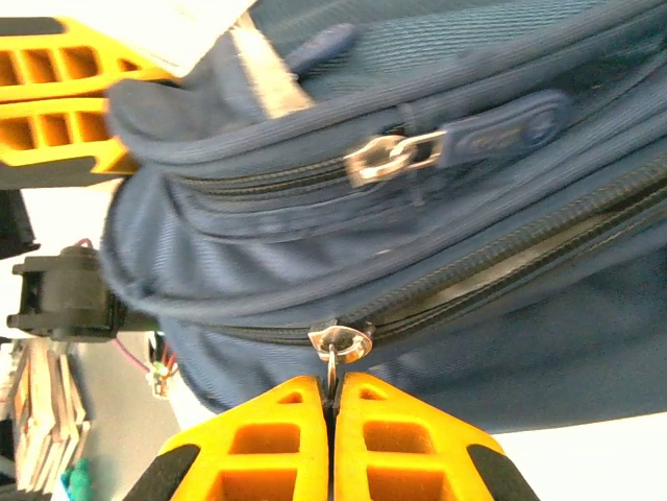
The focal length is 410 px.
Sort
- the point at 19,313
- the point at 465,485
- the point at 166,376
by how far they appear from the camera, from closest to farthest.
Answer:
the point at 465,485 → the point at 19,313 → the point at 166,376

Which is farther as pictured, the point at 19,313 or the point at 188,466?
the point at 19,313

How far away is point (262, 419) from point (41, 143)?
12.5 cm

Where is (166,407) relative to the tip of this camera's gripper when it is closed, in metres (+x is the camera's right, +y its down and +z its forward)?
(-0.193, 0.152, 0.382)

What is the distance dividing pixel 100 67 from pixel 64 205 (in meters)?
0.59

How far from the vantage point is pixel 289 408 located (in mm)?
74

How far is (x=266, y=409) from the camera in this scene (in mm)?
75

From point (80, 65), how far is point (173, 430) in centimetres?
42.3

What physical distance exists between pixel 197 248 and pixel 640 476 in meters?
0.19

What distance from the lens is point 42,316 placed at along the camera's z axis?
360mm

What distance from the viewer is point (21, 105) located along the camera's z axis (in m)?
0.13

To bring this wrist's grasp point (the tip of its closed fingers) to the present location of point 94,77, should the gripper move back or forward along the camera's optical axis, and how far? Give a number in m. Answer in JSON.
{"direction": "forward", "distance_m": 0.047}

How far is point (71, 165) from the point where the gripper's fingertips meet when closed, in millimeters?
119

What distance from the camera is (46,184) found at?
0.14 m

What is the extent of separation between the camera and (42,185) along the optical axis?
14.3cm

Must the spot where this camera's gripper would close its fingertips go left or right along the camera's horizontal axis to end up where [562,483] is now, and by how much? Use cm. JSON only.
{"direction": "right", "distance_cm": 10.3}

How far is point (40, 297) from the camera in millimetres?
363

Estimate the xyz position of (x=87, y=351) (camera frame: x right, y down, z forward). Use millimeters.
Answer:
(-412, 174, 687)

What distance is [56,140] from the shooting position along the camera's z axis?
140 mm

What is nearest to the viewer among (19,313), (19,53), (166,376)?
(19,53)

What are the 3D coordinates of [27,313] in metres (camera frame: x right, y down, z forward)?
(-0.267, 0.058, 0.358)

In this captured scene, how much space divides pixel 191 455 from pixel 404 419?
0.116ft

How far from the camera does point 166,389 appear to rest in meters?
0.47

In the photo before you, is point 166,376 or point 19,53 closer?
point 19,53

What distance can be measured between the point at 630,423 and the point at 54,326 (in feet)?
1.37

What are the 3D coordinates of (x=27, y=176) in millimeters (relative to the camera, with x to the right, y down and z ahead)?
(-102, -24, 137)

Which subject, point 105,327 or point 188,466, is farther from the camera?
point 105,327
